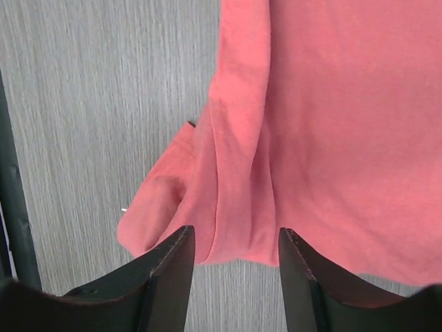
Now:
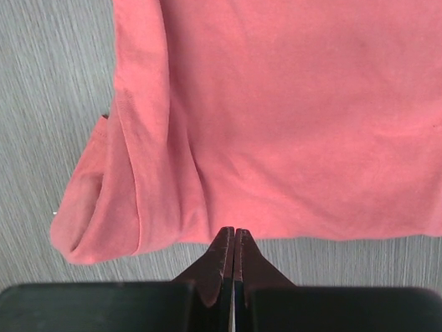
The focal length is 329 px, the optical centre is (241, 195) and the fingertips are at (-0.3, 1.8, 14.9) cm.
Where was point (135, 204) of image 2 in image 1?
[214, 213]
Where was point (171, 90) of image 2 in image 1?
[264, 106]
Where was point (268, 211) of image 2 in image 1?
[336, 242]
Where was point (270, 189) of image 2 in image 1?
[344, 220]
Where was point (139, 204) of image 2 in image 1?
[218, 214]
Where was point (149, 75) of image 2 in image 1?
[248, 89]
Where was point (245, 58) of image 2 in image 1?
[339, 84]
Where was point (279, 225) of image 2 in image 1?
[344, 258]
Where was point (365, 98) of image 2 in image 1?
out of view
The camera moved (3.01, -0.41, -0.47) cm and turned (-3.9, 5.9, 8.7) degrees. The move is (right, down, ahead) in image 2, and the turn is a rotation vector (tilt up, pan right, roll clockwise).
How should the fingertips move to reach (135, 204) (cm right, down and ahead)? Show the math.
Same point in image 1: (214, 213)
Lens distortion: small
Corrected for the turn = (214, 213) rotated by (3.9, -5.9, -8.7) degrees = (181, 197)
Parallax in x = 181 - 135 = 46 px
Pixels from centre = 181 - 241 = -60 px
Depth = (focal length · move right - pixels from centre · move ahead) / parallax = (329 · 3.01 - (-60) · (-0.47)) / 46 = (990.29 - 28.2) / 46 = 962.09 / 46 = 20.9 cm
Right of the camera = (x - centre x) · depth / focal length = (135 - 241) · 20.9 / 329 = -6.7 cm
Down from the camera = (y - centre y) · depth / focal length = (204 - 195) · 20.9 / 329 = 0.6 cm
From the fingertips = (right, down, depth) - fingertips = (-6.7, 0.6, 20.9) - (-0.3, 1.8, 14.9) = (-6.4, -1.2, 6.0) cm
Between the fingers? no
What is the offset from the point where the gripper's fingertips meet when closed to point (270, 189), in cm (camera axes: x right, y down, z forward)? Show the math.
Same point in image 1: (344, 220)
Lens distortion: small
Corrected for the turn = (344, 220) rotated by (3.9, -5.9, -8.7) degrees = (309, 184)
Parallax in x = 309 - 270 = 39 px
Pixels from centre = 309 - 241 = 68 px
Depth = (focal length · move right - pixels from centre · move ahead) / parallax = (329 · 3.01 - 68 · (-0.47)) / 39 = (990.29 - (-31.96)) / 39 = 1022.25 / 39 = 26.2 cm
Right of the camera = (x - centre x) · depth / focal length = (270 - 241) · 26.2 / 329 = 2.3 cm
Down from the camera = (y - centre y) · depth / focal length = (189 - 195) · 26.2 / 329 = -0.5 cm
From the fingertips = (right, down, depth) - fingertips = (2.3, -0.5, 26.2) - (-0.3, 1.8, 14.9) = (2.6, -2.3, 11.3) cm
Between the fingers? no
